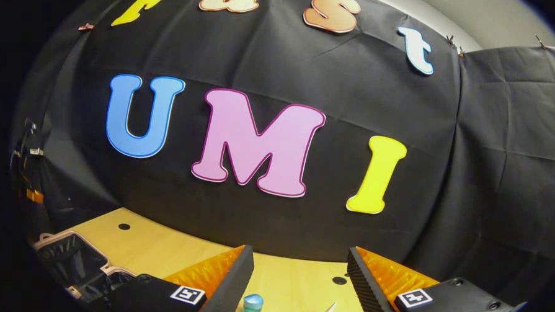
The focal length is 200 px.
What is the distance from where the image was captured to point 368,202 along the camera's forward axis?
2.053 feet

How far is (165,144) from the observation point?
1.883 feet

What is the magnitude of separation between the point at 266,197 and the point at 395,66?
706 mm

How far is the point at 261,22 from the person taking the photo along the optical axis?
21.14 inches

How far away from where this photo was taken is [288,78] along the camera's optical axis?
1.850 feet

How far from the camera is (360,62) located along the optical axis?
0.569m

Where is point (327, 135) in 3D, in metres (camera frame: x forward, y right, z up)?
(0.589, 0.151, 0.072)

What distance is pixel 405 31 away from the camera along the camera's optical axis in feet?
1.823

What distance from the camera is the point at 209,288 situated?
7.8cm

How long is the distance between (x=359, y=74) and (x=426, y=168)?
48.8 cm

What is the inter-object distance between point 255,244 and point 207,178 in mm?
319

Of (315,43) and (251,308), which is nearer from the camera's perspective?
(251,308)

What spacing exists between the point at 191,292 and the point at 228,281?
0.085 ft

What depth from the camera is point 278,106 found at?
572mm

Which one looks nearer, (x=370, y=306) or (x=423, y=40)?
(x=370, y=306)

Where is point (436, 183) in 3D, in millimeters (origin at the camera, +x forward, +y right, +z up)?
(635, 665, -131)

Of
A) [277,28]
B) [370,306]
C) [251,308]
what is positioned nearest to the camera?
[370,306]

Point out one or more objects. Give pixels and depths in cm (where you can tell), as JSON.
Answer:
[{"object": "small blue jar", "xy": [252, 307], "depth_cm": 29.8}, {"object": "suitcase", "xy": [71, 255]}]
